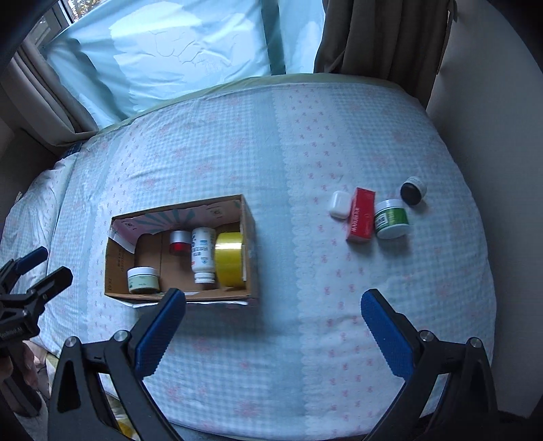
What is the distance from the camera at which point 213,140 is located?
51.6 centimetres

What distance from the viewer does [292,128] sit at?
1.626 feet

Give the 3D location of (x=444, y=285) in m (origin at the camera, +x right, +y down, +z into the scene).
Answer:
(0.368, 0.114, 0.320)

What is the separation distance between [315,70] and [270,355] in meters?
0.95

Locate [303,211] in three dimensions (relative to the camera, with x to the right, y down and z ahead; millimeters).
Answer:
(65, -42, 422)

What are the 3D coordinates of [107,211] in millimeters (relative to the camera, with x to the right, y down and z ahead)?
(-507, -65, 496)

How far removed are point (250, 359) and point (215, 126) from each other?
0.59 meters

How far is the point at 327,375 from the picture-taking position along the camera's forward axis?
30.8 centimetres

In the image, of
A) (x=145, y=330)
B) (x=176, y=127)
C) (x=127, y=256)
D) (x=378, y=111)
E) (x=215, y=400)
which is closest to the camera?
(x=145, y=330)

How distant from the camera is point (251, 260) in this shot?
0.33m

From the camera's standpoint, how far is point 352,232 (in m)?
0.36

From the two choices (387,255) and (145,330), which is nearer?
(145,330)

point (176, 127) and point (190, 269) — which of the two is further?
point (176, 127)

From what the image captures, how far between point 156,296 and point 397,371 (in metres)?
0.36

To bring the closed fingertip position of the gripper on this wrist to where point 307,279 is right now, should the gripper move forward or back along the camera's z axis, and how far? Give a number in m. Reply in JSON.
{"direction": "forward", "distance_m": 0.251}

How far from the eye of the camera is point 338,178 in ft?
1.44

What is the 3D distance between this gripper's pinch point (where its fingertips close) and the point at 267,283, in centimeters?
26.2

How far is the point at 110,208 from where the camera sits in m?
0.50

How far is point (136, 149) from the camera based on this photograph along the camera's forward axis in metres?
0.56

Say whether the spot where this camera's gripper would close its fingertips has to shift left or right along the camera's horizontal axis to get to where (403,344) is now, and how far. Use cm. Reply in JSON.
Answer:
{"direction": "right", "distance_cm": 5.3}

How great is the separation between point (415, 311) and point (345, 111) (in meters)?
0.54

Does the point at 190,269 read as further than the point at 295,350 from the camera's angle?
Yes

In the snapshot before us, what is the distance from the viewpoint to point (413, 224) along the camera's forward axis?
378mm

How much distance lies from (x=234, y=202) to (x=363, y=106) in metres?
0.49

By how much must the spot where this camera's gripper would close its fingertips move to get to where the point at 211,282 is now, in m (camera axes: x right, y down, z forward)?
(-0.113, 0.057, 0.240)

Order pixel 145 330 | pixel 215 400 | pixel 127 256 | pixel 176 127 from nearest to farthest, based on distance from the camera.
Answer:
pixel 145 330
pixel 215 400
pixel 127 256
pixel 176 127

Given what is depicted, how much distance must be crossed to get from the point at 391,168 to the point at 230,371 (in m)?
0.57
